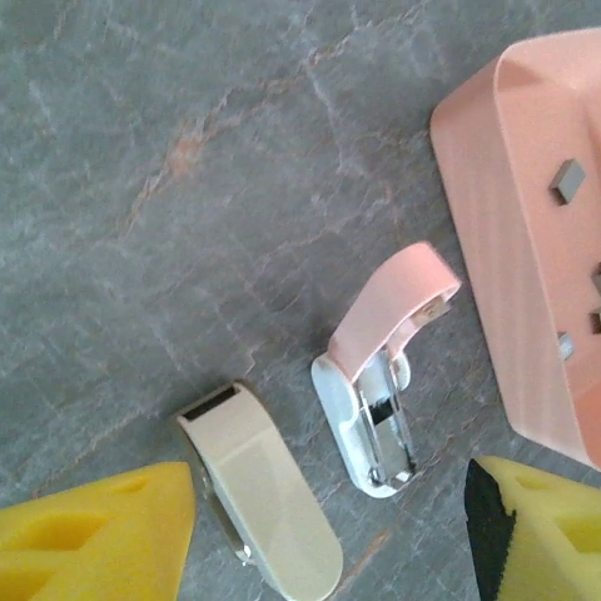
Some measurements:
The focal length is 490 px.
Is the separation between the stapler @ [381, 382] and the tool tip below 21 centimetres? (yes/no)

Yes

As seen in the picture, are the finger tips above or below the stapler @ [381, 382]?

Below

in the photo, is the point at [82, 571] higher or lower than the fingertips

Lower

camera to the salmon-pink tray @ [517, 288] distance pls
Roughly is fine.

20 centimetres

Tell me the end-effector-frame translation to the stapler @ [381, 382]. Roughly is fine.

2 centimetres right, 3 centimetres down and 8 centimetres forward

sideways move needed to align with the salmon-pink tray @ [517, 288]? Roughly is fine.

8 centimetres right

